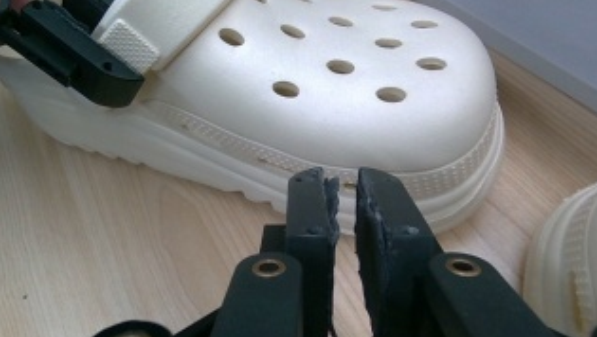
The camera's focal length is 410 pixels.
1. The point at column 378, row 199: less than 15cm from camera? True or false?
True
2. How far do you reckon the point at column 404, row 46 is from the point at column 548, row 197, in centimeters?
Approximately 9.9cm
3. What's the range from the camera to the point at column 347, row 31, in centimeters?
Approximately 15.0cm
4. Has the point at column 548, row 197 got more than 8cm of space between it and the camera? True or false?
True
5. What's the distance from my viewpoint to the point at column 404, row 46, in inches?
Approximately 5.6in
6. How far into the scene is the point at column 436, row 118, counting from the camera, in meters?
Approximately 0.127m
